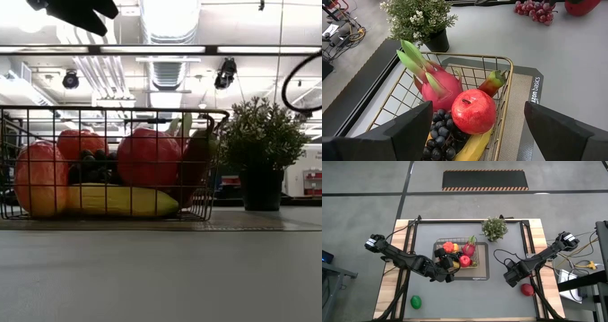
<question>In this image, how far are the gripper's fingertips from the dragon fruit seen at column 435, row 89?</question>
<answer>My estimate: 178 millimetres.</answer>
